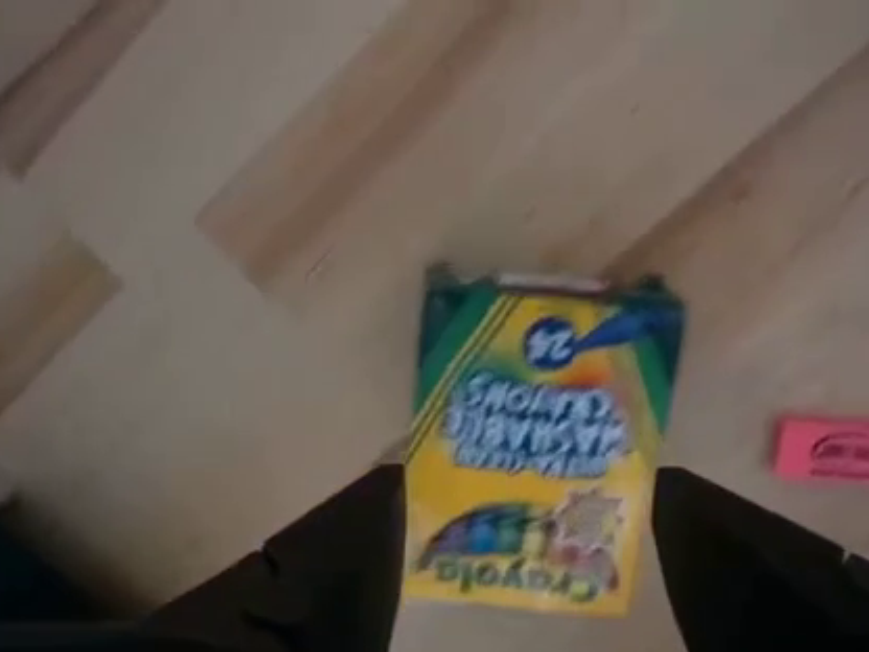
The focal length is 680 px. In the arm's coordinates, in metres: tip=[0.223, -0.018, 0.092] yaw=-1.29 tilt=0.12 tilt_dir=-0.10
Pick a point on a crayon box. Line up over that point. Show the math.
Crayon box: pixel (539, 444)
Spot straight below the gripper: (501, 382)
Offset right in the image: about 0.011 m
Offset up in the image: about -0.019 m
Image right, in the arm's axes = (cos(yaw), sin(yaw)) = (cos(-1.29), sin(-1.29)) = (0.277, -0.961)
Image up, in the arm's axes = (-sin(yaw), cos(yaw)) = (0.961, 0.277)
Move = offset right * image right + offset up * image up = 0.011 * (0.277, -0.961) + (-0.019) * (0.961, 0.277) = (-0.015, -0.016) m
New position = tip + move = (0.223, -0.018) + (-0.015, -0.016) = (0.208, -0.034) m
Length of the move = sqrt((-0.015)^2 + (-0.016)^2) = 0.022 m
Already lined up (within 0.02 m)? 0.022 >= 0.02, so no
